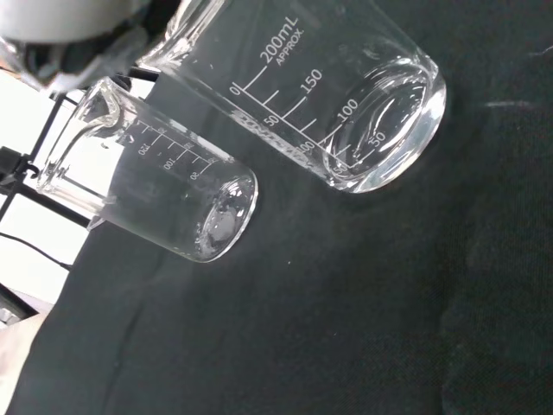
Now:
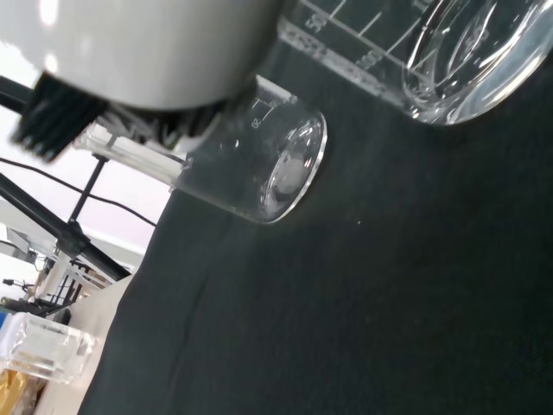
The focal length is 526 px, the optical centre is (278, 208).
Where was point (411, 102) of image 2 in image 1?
[331, 175]
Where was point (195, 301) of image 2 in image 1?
[128, 333]
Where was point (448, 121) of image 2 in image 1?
[356, 190]
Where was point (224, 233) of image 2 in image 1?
[157, 271]
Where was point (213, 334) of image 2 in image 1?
[151, 360]
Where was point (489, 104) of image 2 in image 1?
[384, 181]
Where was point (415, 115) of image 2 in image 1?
[332, 184]
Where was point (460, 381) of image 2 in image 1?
[365, 373]
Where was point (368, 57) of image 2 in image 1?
[304, 145]
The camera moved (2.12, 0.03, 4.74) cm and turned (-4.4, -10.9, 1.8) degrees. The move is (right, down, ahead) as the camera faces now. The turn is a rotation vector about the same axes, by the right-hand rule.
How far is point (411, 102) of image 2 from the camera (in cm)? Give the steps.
In image 1: (331, 175)
Lens distortion: small
Without the rotation = (331, 175) rotated by (4.4, 10.9, -1.8) degrees = (434, 129)
Disparity in y = 129 - 102 = 27 px
Pixels from centre = 129 - 208 = -79 px
Depth = (focal length · move down - pixels from centre · move ahead) / disparity = (526 · 0.03 - (-79) · 4.74) / 27 = (15.78 - (-374.46)) / 27 = 390.24 / 27 = 14.5 cm
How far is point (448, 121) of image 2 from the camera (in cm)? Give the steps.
In image 1: (356, 190)
Lens distortion: small
Without the rotation = (356, 190) rotated by (4.4, 10.9, -1.8) degrees = (462, 143)
Disparity in y = 143 - 121 = 22 px
Pixels from centre = 143 - 208 = -65 px
Depth = (focal length · move down - pixels from centre · move ahead) / disparity = (526 · 0.03 - (-65) · 4.74) / 22 = (15.78 - (-308.1)) / 22 = 323.88 / 22 = 14.7 cm
